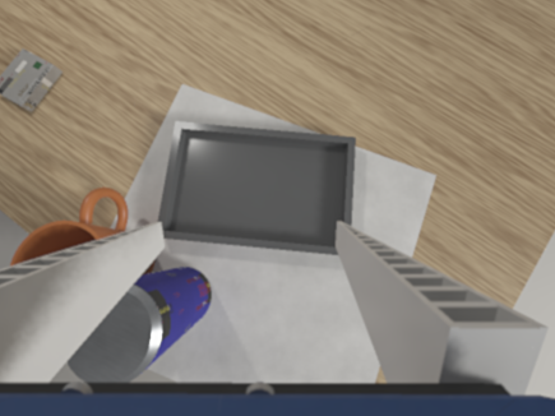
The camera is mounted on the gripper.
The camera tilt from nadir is 9°.
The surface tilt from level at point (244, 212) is 0°.
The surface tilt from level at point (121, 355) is 0°.
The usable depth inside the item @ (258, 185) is 1.4 centimetres.
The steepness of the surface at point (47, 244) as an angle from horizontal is 86°.
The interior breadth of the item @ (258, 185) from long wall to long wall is 12.3 centimetres.
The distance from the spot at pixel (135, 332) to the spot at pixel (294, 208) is 18.6 centimetres.
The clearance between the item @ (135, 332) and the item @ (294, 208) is 3.0 centimetres.
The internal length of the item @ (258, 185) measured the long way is 20.0 centimetres.
